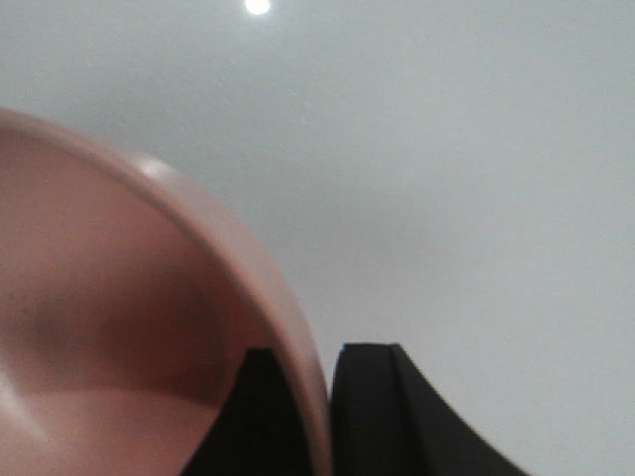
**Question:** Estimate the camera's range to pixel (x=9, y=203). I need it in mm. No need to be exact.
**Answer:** 133 millimeters

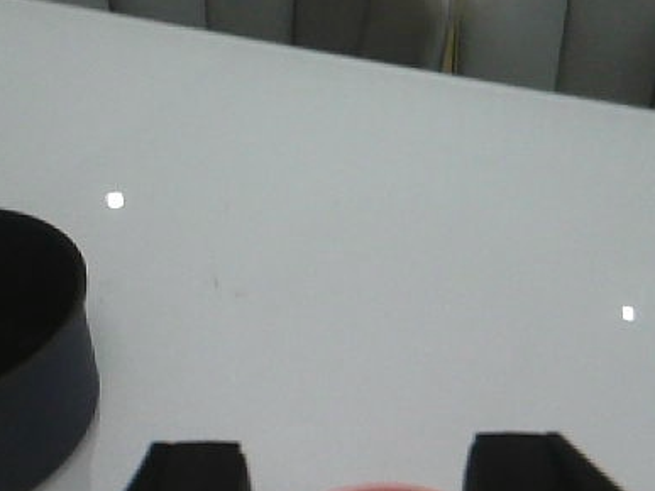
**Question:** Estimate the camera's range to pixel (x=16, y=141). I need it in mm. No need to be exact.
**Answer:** 747 millimeters

